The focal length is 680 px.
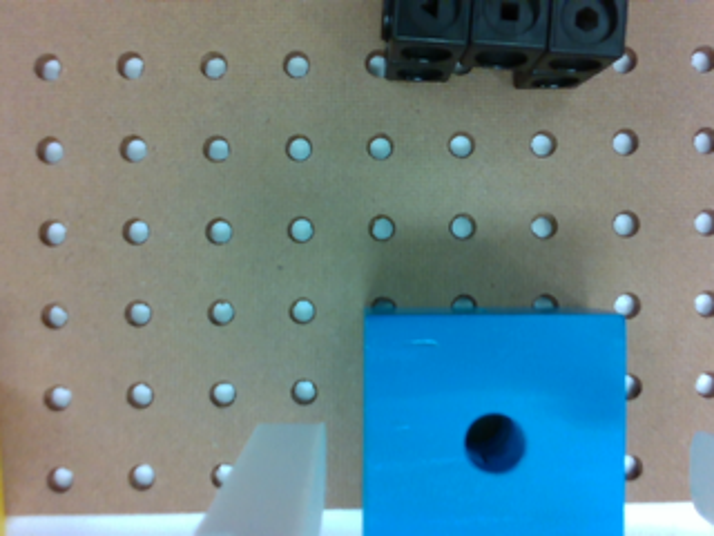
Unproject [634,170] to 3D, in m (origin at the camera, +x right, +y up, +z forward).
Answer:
(0.085, 0.030, 0.213)

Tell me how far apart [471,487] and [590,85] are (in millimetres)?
125

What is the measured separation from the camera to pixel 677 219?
214 mm

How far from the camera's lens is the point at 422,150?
212 mm

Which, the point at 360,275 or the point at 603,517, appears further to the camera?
the point at 360,275

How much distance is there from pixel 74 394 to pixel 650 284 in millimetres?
181

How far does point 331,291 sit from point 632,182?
9.9cm

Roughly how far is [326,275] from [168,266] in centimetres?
4.9

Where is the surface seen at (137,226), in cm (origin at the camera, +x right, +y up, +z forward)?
(-6.8, 1.2, 21.2)

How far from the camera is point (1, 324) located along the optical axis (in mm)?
212

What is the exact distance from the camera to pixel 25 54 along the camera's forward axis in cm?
21.0

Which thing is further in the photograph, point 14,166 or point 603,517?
point 14,166

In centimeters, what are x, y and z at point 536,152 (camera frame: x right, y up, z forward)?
(5.6, 3.5, 21.5)

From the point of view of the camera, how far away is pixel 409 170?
0.696ft

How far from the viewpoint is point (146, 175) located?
21.1 cm

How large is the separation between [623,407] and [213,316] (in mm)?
122

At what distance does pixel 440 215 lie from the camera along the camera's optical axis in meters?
0.213

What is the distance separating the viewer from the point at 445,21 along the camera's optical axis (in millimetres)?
174

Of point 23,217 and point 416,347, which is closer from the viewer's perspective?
point 416,347

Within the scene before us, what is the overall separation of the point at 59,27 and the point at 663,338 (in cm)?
20.9

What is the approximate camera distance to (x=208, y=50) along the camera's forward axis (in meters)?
0.211
